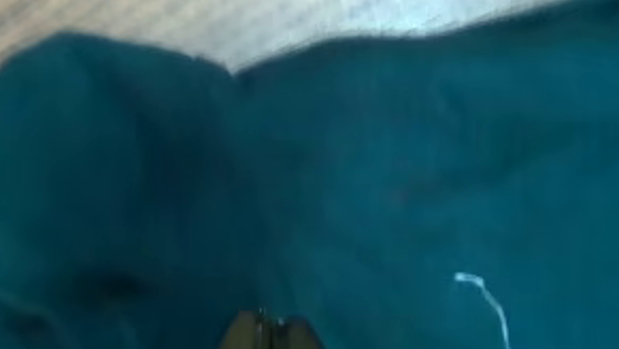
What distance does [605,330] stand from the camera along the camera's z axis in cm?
20.9

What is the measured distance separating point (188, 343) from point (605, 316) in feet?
0.398

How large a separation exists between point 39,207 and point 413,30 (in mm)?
128

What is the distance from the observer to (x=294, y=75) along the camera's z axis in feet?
0.694

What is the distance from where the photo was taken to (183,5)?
217mm

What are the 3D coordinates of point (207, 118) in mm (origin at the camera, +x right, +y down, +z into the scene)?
(-31, -17, 209)

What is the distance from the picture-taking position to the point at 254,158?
20.9cm

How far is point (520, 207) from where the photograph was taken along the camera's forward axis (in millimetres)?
211

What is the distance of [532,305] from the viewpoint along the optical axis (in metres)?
0.209

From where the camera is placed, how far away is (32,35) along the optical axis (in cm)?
21.6

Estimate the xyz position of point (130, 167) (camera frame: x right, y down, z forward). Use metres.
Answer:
(-0.055, -0.003, 0.209)

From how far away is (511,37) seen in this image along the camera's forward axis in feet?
0.698

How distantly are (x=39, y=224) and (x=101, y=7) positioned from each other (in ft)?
0.233

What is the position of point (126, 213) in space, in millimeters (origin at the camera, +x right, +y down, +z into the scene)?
(-55, 12, 209)

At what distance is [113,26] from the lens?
216 mm

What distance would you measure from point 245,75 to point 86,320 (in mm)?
87

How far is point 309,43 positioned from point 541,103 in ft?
0.240
